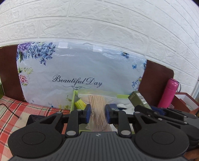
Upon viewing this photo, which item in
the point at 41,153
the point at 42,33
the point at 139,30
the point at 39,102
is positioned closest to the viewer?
the point at 41,153

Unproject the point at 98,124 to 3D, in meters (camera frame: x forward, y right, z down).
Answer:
(0.136, 0.000, 0.063)

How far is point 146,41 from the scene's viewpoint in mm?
290

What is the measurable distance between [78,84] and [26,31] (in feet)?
0.949

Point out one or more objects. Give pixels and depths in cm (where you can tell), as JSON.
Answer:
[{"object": "plaid cloth", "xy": [16, 128]}, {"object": "black phone", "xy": [36, 119]}, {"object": "open green box", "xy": [73, 99], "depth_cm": 28.1}, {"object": "carton", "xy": [139, 100], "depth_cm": 17.8}, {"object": "brown open box", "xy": [184, 104]}]

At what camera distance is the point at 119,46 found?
0.293 metres

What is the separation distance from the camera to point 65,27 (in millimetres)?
243

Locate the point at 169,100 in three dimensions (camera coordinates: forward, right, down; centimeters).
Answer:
(34.4, 34.4, 7.9)

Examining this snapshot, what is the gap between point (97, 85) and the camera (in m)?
0.323

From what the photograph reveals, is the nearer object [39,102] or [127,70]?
[127,70]

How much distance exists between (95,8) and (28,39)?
0.256 meters

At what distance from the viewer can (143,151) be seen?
39 millimetres

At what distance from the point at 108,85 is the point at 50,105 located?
0.256 meters

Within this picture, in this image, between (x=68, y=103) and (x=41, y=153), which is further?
(x=68, y=103)

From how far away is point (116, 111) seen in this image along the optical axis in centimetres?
10.4

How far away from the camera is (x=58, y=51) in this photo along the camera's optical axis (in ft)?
0.839

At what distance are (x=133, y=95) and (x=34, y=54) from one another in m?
0.318

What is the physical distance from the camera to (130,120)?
9.2 cm
